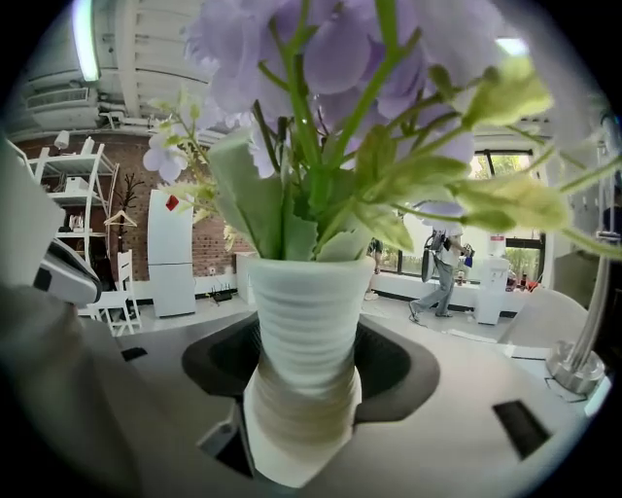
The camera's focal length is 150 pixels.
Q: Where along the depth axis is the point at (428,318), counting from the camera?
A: Estimated at 1.519 m.
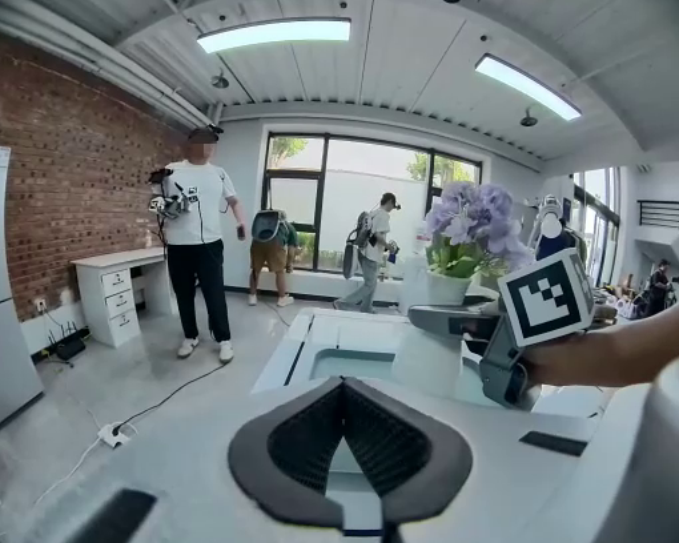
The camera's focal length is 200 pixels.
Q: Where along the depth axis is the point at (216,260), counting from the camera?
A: Estimated at 1.307 m.
